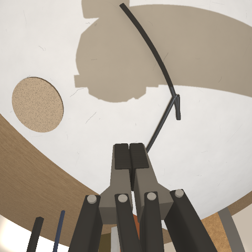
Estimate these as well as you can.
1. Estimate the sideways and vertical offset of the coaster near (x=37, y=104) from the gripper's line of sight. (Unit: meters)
Left 0.130 m and up 0.002 m
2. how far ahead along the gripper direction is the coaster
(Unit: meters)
0.114 m
